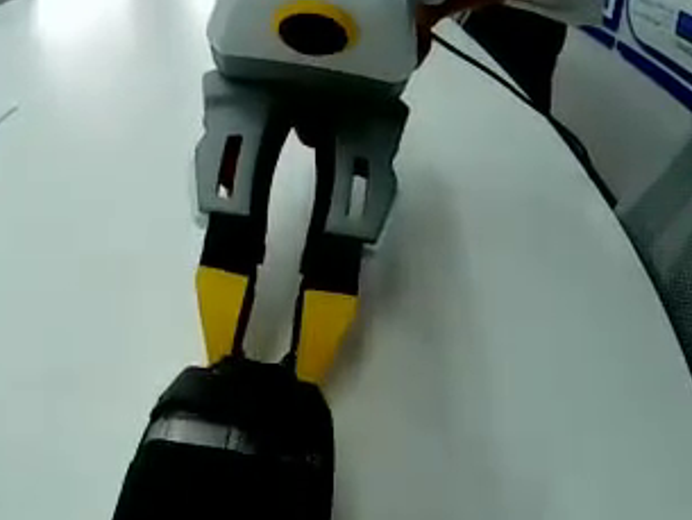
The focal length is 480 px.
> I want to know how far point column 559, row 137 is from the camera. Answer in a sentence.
It's roughly 48.1 cm from the lens.
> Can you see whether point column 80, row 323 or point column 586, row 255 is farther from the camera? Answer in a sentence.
My answer is point column 586, row 255.
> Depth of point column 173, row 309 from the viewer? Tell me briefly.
21.8 cm or so.
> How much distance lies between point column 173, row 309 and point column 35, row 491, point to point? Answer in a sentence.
It comes to 10.8 cm.
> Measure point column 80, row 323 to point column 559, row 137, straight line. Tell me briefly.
~48.8 cm
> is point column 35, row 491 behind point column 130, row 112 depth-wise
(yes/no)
No.
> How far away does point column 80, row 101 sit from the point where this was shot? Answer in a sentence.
The camera is 39.7 cm from point column 80, row 101.
